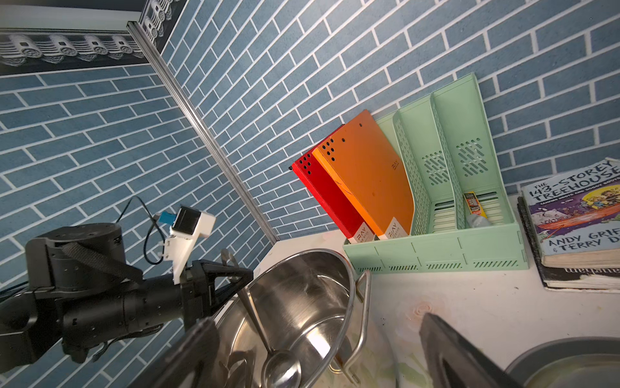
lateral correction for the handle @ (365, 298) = Right: 60 mm
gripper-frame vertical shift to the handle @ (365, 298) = Down: 122 mm
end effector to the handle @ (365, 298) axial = 121 mm
